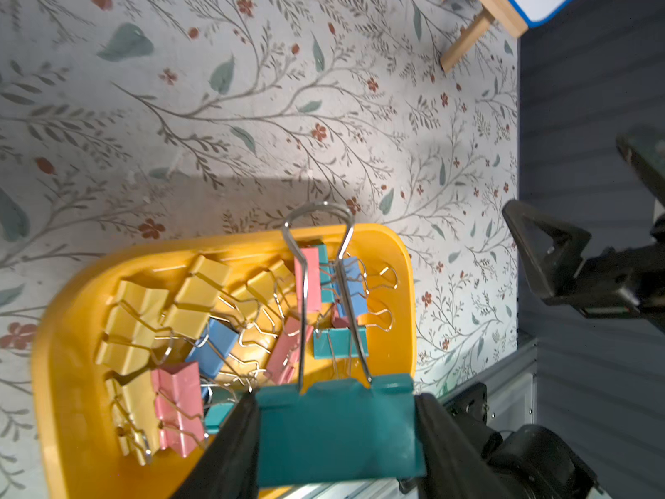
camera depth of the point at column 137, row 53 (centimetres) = 18.8
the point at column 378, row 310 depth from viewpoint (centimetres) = 28.0
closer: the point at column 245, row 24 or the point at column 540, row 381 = point at column 245, row 24
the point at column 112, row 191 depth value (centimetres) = 18.4
